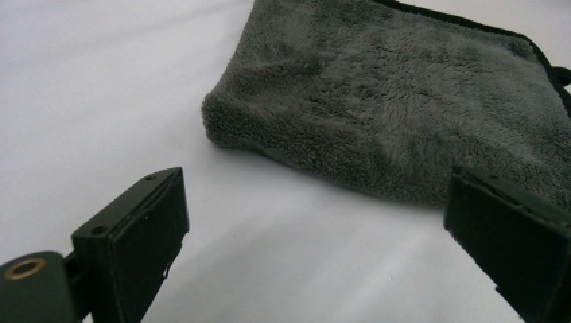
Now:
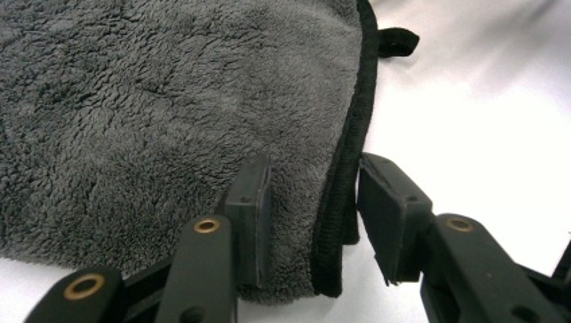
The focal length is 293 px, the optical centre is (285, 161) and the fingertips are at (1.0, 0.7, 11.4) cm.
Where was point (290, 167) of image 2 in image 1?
[535, 141]
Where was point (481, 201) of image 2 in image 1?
out of view
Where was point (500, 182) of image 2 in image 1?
out of view
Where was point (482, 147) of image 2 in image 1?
out of view
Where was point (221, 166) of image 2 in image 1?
[491, 137]
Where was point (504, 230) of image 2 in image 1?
out of view
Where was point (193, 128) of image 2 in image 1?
[461, 118]
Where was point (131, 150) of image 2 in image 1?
[430, 127]
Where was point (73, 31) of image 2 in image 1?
[362, 55]
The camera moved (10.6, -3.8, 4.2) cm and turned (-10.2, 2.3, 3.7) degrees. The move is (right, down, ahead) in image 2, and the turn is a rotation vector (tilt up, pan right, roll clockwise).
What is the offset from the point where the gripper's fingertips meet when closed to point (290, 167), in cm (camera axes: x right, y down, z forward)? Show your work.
In image 1: (535, 141)
Lens distortion: small
Corrected for the turn = (535, 141) rotated by (10.2, -2.3, -3.7) degrees = (520, 73)
Shift in x = 520 − 290 = 230 px
Pixels from centre = 520 − 285 = 235 px
Depth = (focal length × move right − pixels from centre × move ahead) / shift = (293 × 10.6 − 235 × 4.2) / 230 = (3105.8 − 987) / 230 = 2118.8 / 230 = 9.2 cm
Right of the camera = (x − centre x) × depth / focal length = (290 − 285) × 9.2 / 293 = 0.2 cm
Down from the camera = (y − centre y) × depth / focal length = (167 − 161) × 9.2 / 293 = 0.2 cm
Offset = (right, down, depth) − fingertips = (0.2, 0.2, 9.2) − (1.0, 0.7, 11.4) = (-0.8, -0.5, -2.2) cm
Between the fingers? maybe
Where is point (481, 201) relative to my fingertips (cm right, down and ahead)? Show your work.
In image 1: out of view, so can't triangulate
Estimated depth ≈ 13.5 cm
Right of the camera = (x − centre x) × depth / focal length = (481 − 285) × 13.5 / 293 = 9.0 cm
Down from the camera = (y − centre y) × depth / focal length = (201 − 161) × 13.5 / 293 = 1.8 cm
Offset = (right, down, depth) − fingertips = (9.0, 1.8, 13.5) − (1.0, 0.7, 11.4) = (8.0, 1.1, 2.1) cm
Between the fingers? no
